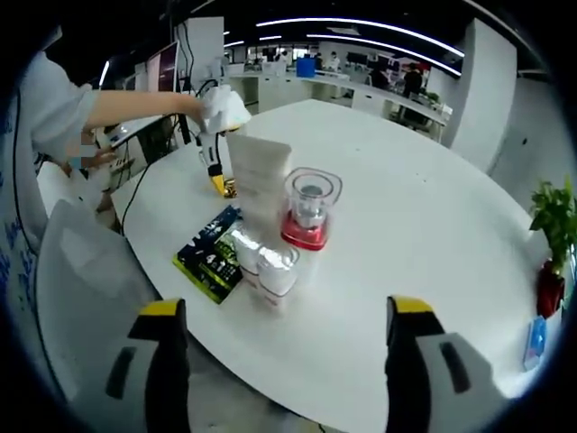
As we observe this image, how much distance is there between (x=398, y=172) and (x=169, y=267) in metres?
0.57

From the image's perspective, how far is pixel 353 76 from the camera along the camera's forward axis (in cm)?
302.0

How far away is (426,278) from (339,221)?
0.19 m

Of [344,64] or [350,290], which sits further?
[344,64]

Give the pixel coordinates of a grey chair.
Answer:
(81, 271)

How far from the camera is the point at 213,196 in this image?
1.193ft

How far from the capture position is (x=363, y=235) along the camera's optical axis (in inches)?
11.87

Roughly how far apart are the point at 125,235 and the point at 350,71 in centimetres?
458.1

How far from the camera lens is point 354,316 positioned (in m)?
0.21

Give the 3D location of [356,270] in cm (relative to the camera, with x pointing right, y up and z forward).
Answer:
(10.1, -7.9, 25.8)

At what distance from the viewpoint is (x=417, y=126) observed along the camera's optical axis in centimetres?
211.7

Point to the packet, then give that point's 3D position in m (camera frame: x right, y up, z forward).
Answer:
[211, 253], at (-0.115, -0.056, 0.269)

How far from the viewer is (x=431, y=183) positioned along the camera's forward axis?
0.43 meters

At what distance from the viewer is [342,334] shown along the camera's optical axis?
0.635 feet

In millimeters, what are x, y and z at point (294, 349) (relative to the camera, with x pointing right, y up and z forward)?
(8, -155, 182)

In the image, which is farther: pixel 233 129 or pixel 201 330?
pixel 233 129

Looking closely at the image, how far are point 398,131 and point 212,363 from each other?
1015 millimetres

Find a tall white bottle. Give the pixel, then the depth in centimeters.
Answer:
(259, 176), 14.0 centimeters

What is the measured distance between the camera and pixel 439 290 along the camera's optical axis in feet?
0.72

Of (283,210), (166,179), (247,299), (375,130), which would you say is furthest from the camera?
(375,130)
